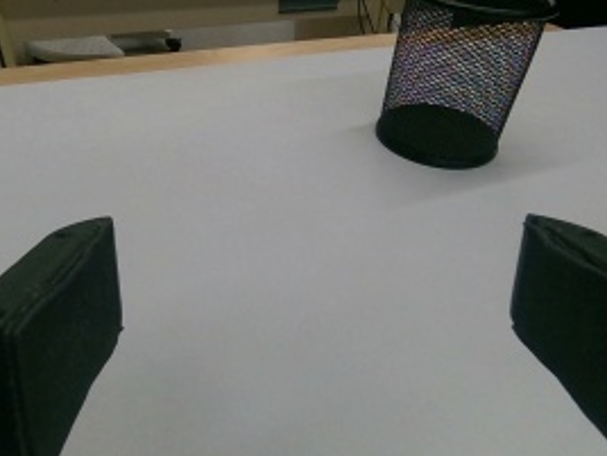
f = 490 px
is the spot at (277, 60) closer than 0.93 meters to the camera yes
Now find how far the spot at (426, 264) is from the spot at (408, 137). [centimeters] 10.6 centimeters
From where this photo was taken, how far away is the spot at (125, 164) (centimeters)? 29.1 centimeters
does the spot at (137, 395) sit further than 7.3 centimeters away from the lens yes
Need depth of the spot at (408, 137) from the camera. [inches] 12.6 inches
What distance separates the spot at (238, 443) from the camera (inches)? 6.5 inches
